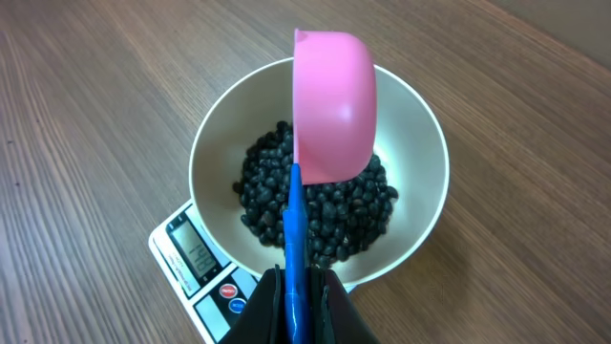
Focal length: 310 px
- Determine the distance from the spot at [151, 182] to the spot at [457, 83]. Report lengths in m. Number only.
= 0.344
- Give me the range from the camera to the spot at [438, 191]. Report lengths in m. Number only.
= 0.188
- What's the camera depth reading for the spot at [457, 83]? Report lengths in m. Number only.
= 0.335
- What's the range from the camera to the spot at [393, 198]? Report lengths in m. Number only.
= 0.245
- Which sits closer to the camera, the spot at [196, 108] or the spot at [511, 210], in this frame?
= spot at [511, 210]
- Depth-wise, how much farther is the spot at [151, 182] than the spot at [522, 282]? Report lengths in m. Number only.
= 0.069
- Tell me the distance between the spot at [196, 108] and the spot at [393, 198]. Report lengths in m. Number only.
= 0.241
